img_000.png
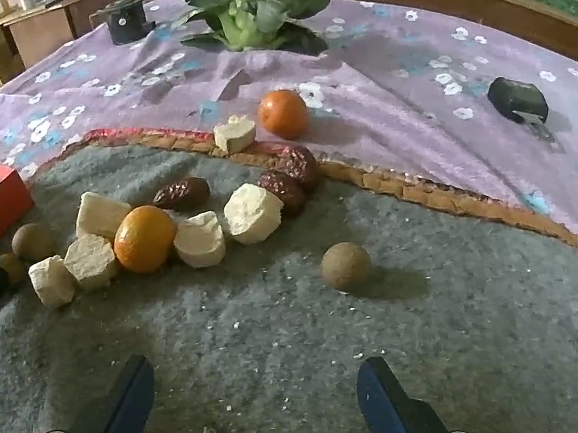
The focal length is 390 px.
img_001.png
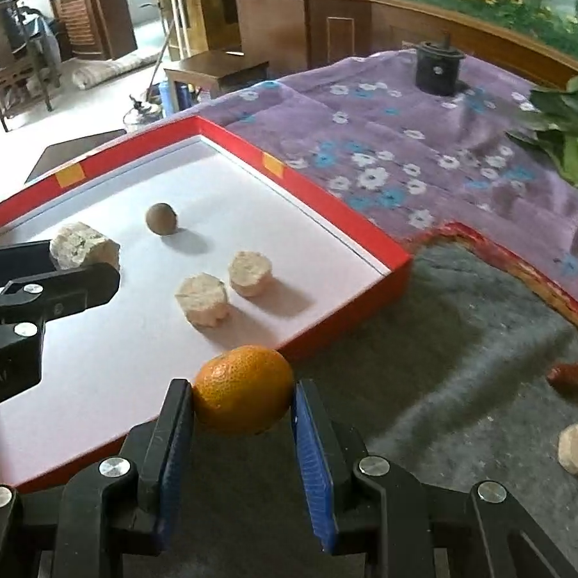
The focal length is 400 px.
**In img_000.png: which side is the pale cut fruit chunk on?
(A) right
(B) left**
B

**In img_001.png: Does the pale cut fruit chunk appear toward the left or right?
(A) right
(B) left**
B

